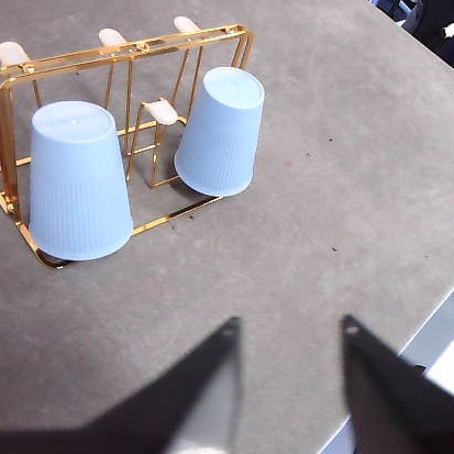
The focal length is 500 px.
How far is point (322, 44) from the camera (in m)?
0.825
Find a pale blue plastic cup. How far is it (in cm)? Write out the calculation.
Location: (80, 213)
Opposite edges: (81, 101), (81, 259)
Size in pixels = 259 - 101 = 158 px
Actual size ~ 12.7 cm
Distance = focal length * actual size / size in pixels = 500 * 12.7 / 158 = 40.2 cm
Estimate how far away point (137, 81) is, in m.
0.632
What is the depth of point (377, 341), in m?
0.128
